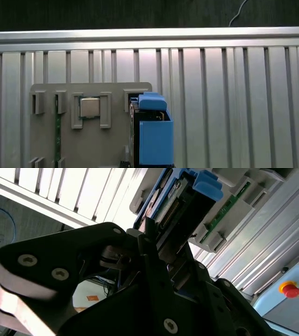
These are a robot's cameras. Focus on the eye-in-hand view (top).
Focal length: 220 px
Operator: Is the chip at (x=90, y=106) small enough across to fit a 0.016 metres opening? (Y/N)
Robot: N.
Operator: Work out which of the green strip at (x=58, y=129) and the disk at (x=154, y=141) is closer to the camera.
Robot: The disk.
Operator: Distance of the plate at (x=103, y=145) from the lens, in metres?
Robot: 0.358 metres.
